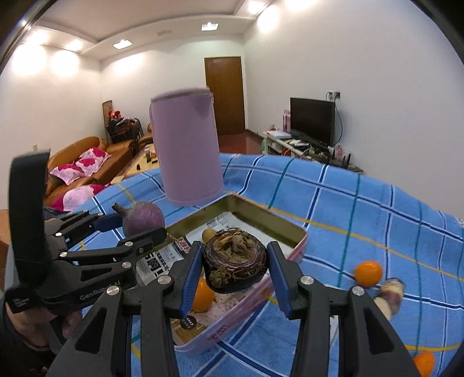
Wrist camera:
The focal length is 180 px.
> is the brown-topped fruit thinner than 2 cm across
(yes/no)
no
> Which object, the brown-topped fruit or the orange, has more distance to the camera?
orange
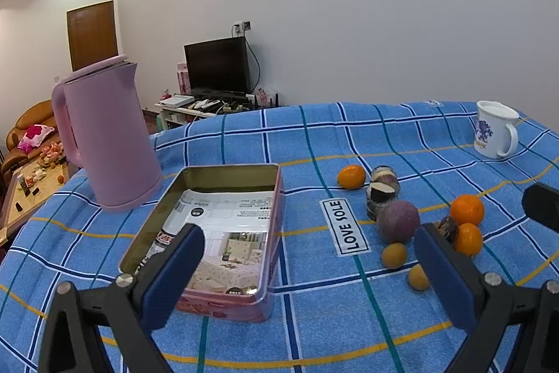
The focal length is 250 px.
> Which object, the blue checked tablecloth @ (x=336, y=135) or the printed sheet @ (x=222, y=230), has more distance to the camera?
blue checked tablecloth
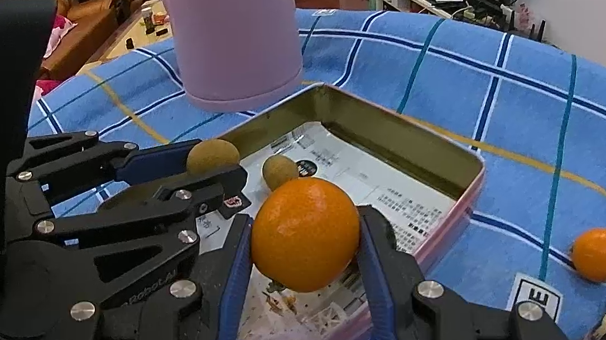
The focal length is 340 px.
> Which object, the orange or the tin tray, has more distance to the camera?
tin tray
